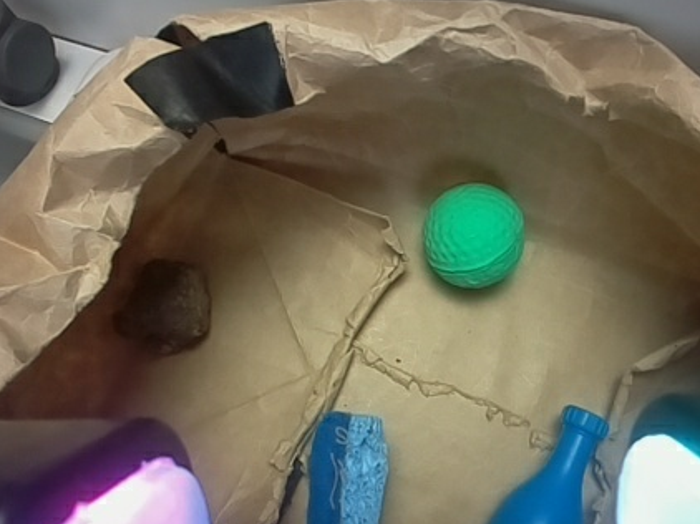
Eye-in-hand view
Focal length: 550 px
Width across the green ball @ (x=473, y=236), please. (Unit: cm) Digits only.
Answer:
3.7
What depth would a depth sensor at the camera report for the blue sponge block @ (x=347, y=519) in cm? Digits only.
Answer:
17.7
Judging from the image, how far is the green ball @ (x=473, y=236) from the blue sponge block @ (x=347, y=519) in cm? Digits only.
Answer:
10.6
